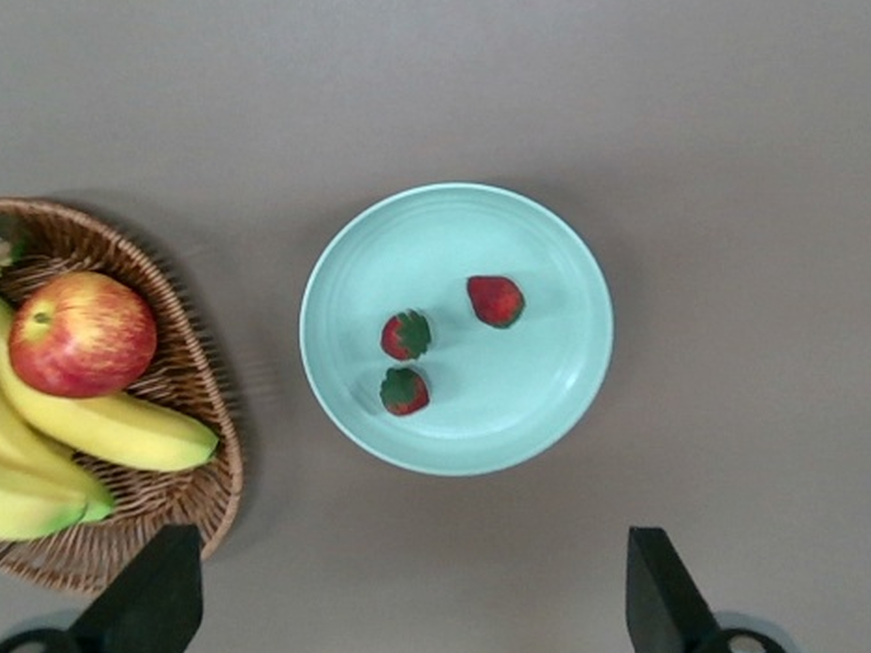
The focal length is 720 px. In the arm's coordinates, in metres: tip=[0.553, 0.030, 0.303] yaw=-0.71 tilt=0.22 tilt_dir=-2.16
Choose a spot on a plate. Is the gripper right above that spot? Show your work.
Plate: pixel (419, 250)
Where the gripper would land: (430, 225)
Gap right in the picture ≈ -0.008 m
Gap up in the picture ≈ -0.016 m
Picture right, in the arm's axes = (cos(yaw), sin(yaw)) = (cos(-0.71), sin(-0.71)) = (0.758, -0.652)
Picture up, in the arm's axes = (-sin(yaw), cos(yaw)) = (0.652, 0.758)
Move = gap right × picture right + gap up × picture up = -0.008 × (0.758, -0.652) + (-0.016) × (0.652, 0.758) = (-0.016, -0.007) m
Goal = tip + move = (0.553, 0.030) + (-0.016, -0.007) = (0.537, 0.023) m
Length of the move = √((-0.016)² + (-0.007)²) = 0.017 m
Lined up (within 0.02 m)? 0.017 < 0.02, so yes
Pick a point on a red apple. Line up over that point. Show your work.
Red apple: pixel (82, 333)
Where the gripper would land: (430, 225)
Gap right in the picture ≈ -0.194 m
Gap up in the picture ≈ -0.039 m
Picture right, in the arm's axes = (cos(yaw), sin(yaw)) = (cos(-0.71), sin(-0.71)) = (0.758, -0.652)
Picture up, in the arm's axes = (-sin(yaw), cos(yaw)) = (0.652, 0.758)
Move = gap right × picture right + gap up × picture up = -0.194 × (0.758, -0.652) + (-0.039) × (0.652, 0.758) = (-0.172, 0.097) m
Goal = tip + move = (0.553, 0.030) + (-0.172, 0.097) = (0.381, 0.127) m
Length of the move = √((-0.172)² + 0.097²) = 0.197 m
Lined up before the move (within 0.02 m)? 0.197 ≥ 0.02, so no
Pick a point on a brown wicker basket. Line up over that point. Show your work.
Brown wicker basket: pixel (142, 263)
Where the gripper would land: (430, 225)
Gap right in the picture ≈ -0.171 m
Gap up in the picture ≈ -0.010 m
Picture right, in the arm's axes = (cos(yaw), sin(yaw)) = (cos(-0.71), sin(-0.71)) = (0.758, -0.652)
Picture up, in the arm's axes = (-sin(yaw), cos(yaw)) = (0.652, 0.758)
Move = gap right × picture right + gap up × picture up = -0.171 × (0.758, -0.652) + (-0.010) × (0.652, 0.758) = (-0.136, 0.104) m
Goal = tip + move = (0.553, 0.030) + (-0.136, 0.104) = (0.417, 0.134) m
Length of the move = √((-0.136)² + 0.104²) = 0.171 m
Lined up before the move (within 0.02 m)? 0.171 ≥ 0.02, so no
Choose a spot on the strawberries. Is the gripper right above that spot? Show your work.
Strawberries: pixel (404, 391)
Where the gripper would land: (430, 225)
Gap right in the picture ≈ -0.020 m
Gap up in the picture ≈ -0.102 m
Picture right, in the arm's axes = (cos(yaw), sin(yaw)) = (cos(-0.71), sin(-0.71)) = (0.758, -0.652)
Picture up, in the arm's axes = (-sin(yaw), cos(yaw)) = (0.652, 0.758)
Move = gap right × picture right + gap up × picture up = -0.020 × (0.758, -0.652) + (-0.102) × (0.652, 0.758) = (-0.082, -0.064) m
Goal = tip + move = (0.553, 0.030) + (-0.082, -0.064) = (0.471, -0.034) m
Length of the move = √((-0.082)² + (-0.064)²) = 0.104 m
Lined up (within 0.02 m)? 0.104 ≥ 0.02, so no
